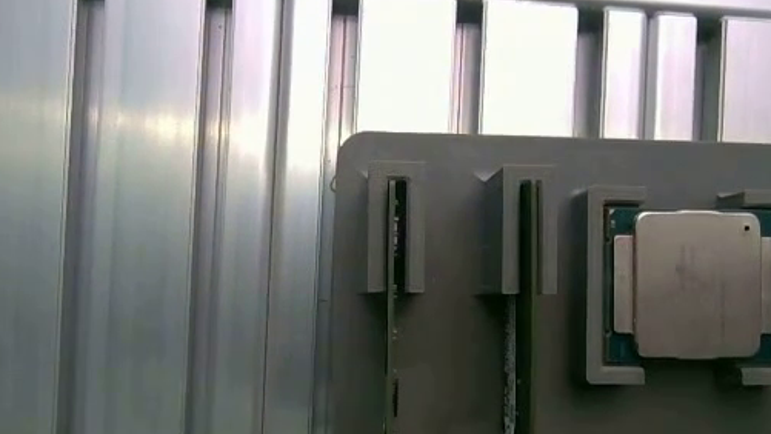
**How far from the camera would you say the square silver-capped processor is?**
The range from the camera to the square silver-capped processor is 174 mm.

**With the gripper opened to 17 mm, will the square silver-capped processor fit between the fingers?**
nope

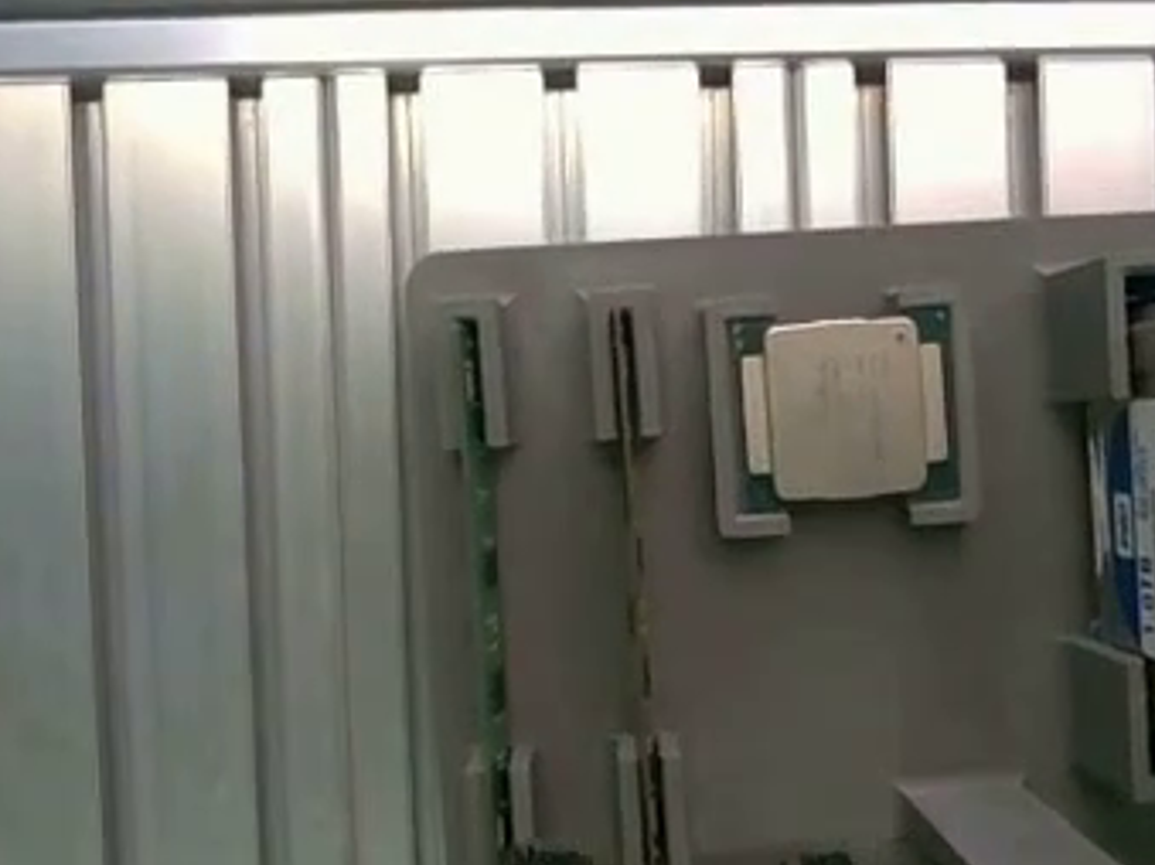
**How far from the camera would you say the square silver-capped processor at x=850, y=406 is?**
The range from the camera to the square silver-capped processor at x=850, y=406 is 325 mm.

